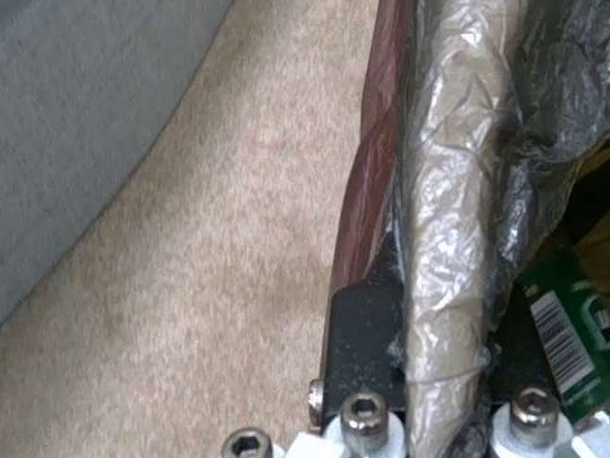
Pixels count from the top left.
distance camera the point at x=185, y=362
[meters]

0.526 meters

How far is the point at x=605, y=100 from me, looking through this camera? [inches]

4.9 inches

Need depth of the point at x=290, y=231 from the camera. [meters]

0.575 meters

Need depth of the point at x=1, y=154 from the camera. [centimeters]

51.8 centimeters

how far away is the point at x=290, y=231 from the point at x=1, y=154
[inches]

9.5 inches

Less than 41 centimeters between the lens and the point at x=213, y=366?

No

